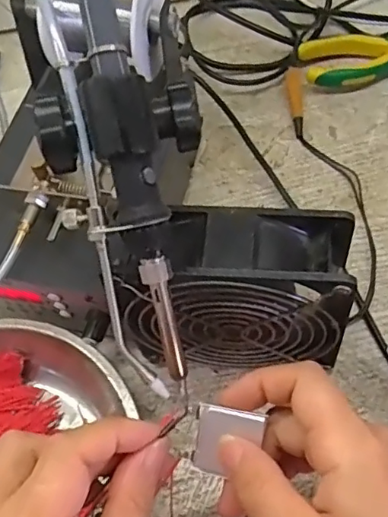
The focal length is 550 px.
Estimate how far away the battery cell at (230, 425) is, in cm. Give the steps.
Opposite edges: (196, 433), (261, 445)
Physical span ≈ 2.9 cm
Span in the image = sqrt((261 - 196)^2 + (445 - 433)^2) = 66 px
Depth = focal length * physical span / span in the image = 550 * 2.9 / 66 = 24.2 cm
